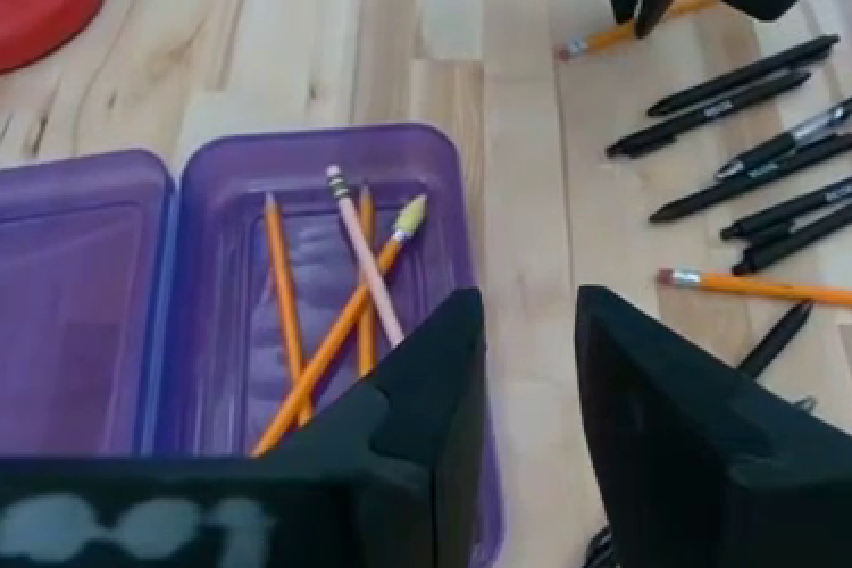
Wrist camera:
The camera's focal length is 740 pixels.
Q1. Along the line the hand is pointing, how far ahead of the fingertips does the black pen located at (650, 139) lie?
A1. 0.311 m

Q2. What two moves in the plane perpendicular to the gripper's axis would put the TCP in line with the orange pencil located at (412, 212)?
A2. 0.041 m to the left; 0.083 m down

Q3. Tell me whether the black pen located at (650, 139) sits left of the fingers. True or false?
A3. false

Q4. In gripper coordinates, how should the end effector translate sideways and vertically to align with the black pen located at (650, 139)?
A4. 0.092 m to the right; 0.060 m down

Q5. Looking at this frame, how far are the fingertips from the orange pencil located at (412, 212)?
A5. 0.273 m

